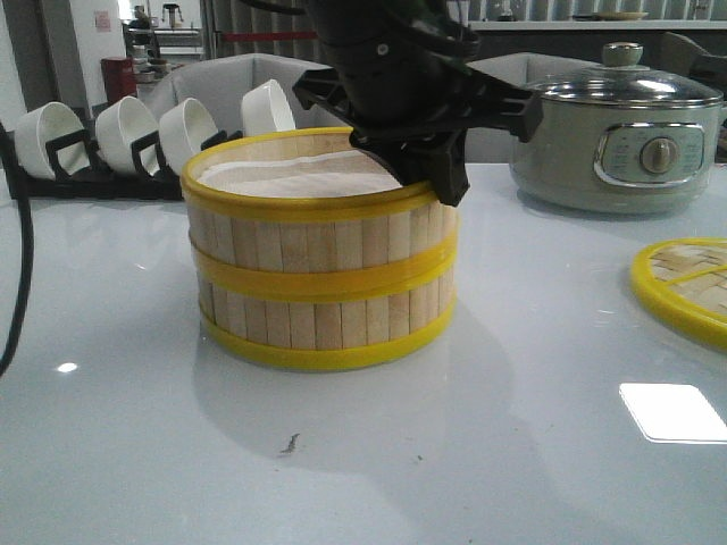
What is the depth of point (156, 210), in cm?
74.4
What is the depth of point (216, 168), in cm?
48.6
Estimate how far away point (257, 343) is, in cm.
40.1
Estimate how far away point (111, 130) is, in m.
0.755
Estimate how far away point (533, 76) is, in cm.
110.8
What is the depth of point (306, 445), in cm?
33.8
